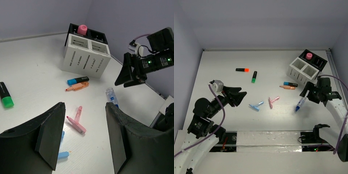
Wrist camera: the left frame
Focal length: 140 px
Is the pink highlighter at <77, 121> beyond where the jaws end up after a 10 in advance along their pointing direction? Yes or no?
no
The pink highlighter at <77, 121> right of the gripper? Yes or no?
no
